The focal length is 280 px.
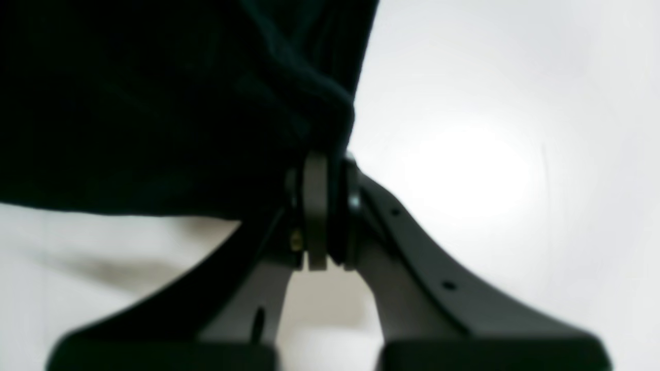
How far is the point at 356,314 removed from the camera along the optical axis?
134 millimetres

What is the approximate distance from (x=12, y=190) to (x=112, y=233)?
0.048 metres

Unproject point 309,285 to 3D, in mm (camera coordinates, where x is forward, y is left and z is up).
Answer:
(136, 10, -48)

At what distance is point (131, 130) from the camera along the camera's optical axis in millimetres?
127

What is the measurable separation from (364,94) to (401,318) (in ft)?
0.293

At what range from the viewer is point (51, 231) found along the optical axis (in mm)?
148

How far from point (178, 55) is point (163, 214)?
0.071 metres

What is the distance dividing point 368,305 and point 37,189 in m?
0.167

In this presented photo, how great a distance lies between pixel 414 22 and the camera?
116 mm

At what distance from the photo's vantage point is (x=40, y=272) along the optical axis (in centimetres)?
15.2

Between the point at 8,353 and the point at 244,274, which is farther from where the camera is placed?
the point at 8,353

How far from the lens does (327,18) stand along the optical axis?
0.370 ft

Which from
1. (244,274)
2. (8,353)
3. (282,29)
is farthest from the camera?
(8,353)

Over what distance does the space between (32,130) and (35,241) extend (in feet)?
0.209

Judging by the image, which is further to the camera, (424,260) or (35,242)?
(35,242)

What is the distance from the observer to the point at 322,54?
0.114 metres

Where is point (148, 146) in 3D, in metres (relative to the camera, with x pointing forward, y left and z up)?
(0.127, 0.082, 0.018)

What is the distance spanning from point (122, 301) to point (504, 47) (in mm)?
217

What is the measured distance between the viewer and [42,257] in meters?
0.150

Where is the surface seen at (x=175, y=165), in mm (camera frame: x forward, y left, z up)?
(127, 70, 9)

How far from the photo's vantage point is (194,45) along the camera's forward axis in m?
0.121

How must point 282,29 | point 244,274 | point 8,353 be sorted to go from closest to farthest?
point 244,274
point 282,29
point 8,353

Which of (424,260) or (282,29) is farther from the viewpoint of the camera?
(282,29)
